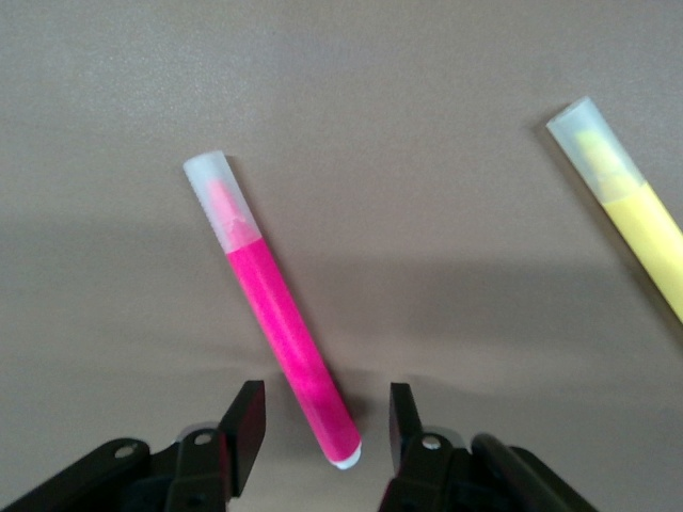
What margin of depth does pixel (76, 301) have over the yellow pen at (624, 202)? In cm, please. Leave out the unit.
2.4
Depth reading at the magenta pen at (276, 319)? In cm, please. Leave out the unit.
15.0
What's the length of the vector from pixel (531, 187) to the magenta pen at (276, 319)? In cm, please. Leave out the unit.
10.5
Distance of pixel (364, 485) from camera < 30cm? (yes/no)
Yes
Distance of pixel (158, 146) relative to the yellow pen at (624, 202)? In cm, please. Leave out the unit.
16.8
How far does pixel (575, 262) sit from pixel (76, 301)? In cm, please. Leave out the unit.
19.6
what is distance of pixel (345, 65) to the camera
In cm, please. Leave out the unit.
14.6
Report the depth value at pixel (158, 146). In cm, please. Leave out the unit.
15.4
